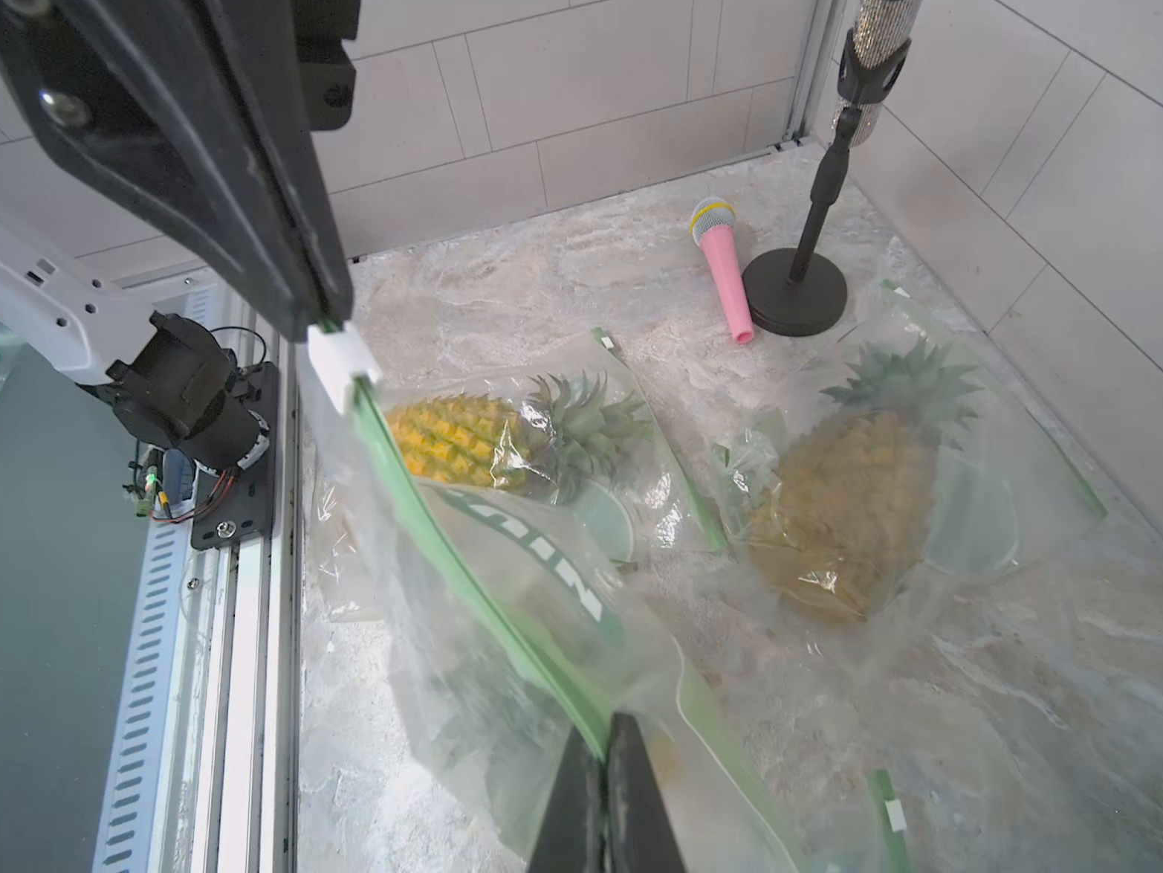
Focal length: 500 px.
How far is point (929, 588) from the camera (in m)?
0.411
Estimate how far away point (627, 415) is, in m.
0.442
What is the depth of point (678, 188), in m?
0.683
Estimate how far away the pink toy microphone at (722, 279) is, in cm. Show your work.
Physical size ≈ 15.8 cm
Edges: (709, 198), (731, 333)
Size in pixels = sqrt((731 - 709)^2 + (333 - 198)^2) = 137 px
Distance = focal length * physical size / size in pixels = 500 * 15.8 / 137 = 57.7 cm
